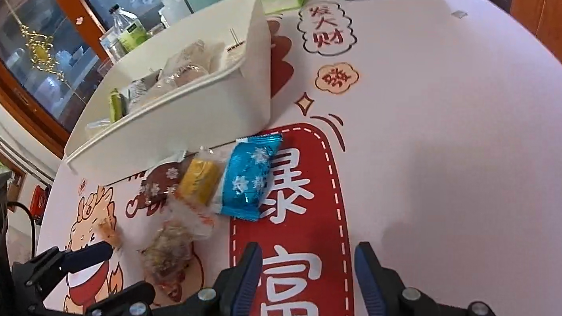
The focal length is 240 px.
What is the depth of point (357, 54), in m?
0.270
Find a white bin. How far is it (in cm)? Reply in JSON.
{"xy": [226, 105], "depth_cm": 19.2}
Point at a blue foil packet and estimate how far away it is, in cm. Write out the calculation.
Position in the image: (246, 173)
Edge pixels: (235, 217), (259, 135)
Apparent size = √((259 - 235)² + (217 - 135)²) = 85 px
Actual size ≈ 7.5 cm
Depth = focal length · actual size / apparent size = 240 · 7.5 / 85 = 21.2 cm
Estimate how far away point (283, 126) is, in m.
0.237
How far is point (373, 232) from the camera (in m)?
0.171
